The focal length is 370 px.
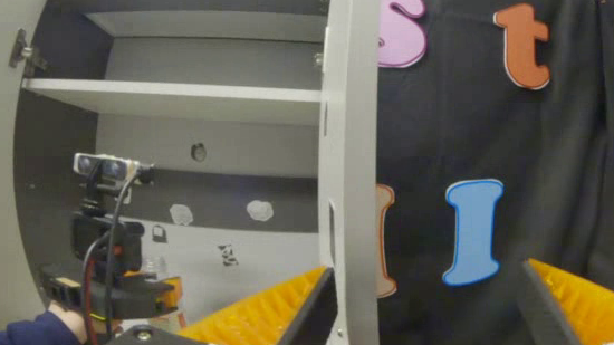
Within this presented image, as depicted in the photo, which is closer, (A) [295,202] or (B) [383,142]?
(A) [295,202]

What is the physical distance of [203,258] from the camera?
649 millimetres

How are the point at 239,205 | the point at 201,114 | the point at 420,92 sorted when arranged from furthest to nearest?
the point at 420,92 → the point at 239,205 → the point at 201,114

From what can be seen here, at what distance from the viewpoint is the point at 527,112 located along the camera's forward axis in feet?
2.40

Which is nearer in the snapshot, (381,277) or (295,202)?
(295,202)

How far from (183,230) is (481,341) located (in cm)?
83.3

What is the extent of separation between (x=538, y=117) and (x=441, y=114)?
27.0 cm

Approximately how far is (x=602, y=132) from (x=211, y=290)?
1033 millimetres

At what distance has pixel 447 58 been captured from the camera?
0.73 metres

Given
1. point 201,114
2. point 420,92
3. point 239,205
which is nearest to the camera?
point 201,114

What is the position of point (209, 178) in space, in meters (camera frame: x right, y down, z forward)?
(-0.180, 0.016, 0.635)

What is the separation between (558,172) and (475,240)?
0.963ft

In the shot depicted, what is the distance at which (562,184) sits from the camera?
719 millimetres

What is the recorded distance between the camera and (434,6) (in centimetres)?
72.8

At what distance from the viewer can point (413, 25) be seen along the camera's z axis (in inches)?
28.11

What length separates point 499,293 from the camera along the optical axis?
793 millimetres

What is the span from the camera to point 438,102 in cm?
74.4

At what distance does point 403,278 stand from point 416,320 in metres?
0.16

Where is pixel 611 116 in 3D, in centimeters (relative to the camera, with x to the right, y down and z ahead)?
(78.6, -14.2, 66.4)

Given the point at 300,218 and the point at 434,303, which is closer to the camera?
the point at 300,218

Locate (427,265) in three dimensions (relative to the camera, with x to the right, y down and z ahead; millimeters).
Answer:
(272, 261, 794)

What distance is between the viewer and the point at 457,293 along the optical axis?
2.645 feet

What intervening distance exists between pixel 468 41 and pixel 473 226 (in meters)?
0.51
